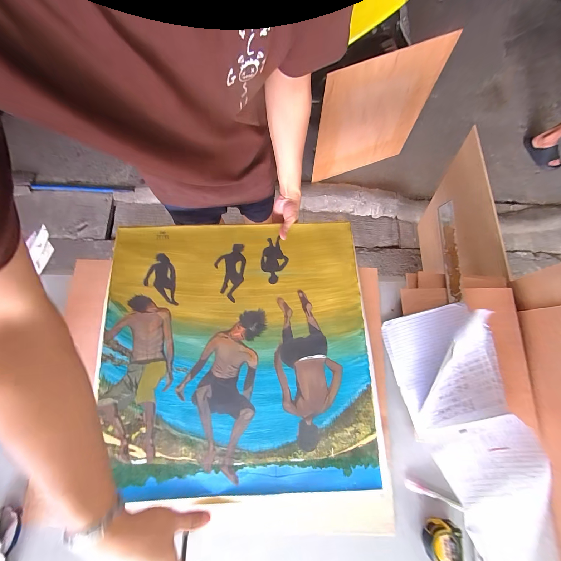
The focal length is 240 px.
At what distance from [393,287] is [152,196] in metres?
1.468

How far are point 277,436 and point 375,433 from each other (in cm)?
21.1

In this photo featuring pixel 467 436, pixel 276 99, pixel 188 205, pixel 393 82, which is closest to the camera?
pixel 276 99

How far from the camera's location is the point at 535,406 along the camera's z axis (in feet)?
1.742

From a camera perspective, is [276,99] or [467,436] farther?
[467,436]

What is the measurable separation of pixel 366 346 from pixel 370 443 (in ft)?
0.663

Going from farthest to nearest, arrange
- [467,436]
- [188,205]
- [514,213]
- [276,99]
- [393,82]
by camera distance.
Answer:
[514,213], [393,82], [188,205], [467,436], [276,99]

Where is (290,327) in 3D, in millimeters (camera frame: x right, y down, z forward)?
(24, 113, 573)

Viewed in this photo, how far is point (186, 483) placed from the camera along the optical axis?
50.9 cm

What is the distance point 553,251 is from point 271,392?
1862mm

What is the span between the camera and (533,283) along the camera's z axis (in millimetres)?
530

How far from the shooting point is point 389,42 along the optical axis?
116.4 centimetres

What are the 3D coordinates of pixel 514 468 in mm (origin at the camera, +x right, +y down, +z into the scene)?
(415, 333, 426)

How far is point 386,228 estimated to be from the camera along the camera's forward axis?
4.654ft

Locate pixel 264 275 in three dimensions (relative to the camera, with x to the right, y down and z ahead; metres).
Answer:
(-0.041, -0.012, 0.603)

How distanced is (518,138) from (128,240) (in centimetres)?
231.5

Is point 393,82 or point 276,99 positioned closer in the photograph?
point 276,99

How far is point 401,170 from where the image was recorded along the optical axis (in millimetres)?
1550

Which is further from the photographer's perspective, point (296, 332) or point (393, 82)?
point (393, 82)

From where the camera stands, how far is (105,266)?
703 mm

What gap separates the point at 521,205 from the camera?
4.595 feet

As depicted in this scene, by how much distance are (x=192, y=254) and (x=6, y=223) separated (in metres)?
0.418

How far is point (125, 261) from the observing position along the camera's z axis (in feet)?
1.970
